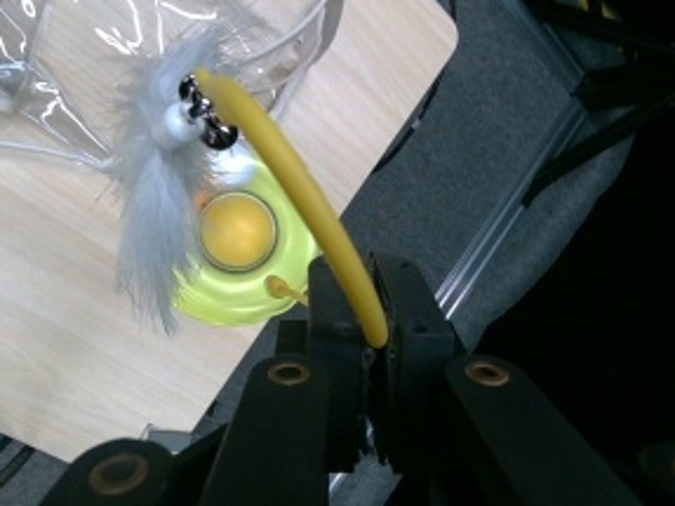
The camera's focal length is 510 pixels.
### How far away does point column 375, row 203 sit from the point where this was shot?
Looks like 128.7 centimeters.

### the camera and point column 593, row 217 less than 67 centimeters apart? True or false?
false

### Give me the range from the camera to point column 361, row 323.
About 8.4 centimeters.

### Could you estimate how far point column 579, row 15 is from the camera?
I'd estimate 132.0 centimeters.

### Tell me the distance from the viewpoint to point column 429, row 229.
The camera is 135.5 centimeters from point column 429, row 229.

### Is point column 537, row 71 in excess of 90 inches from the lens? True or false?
false

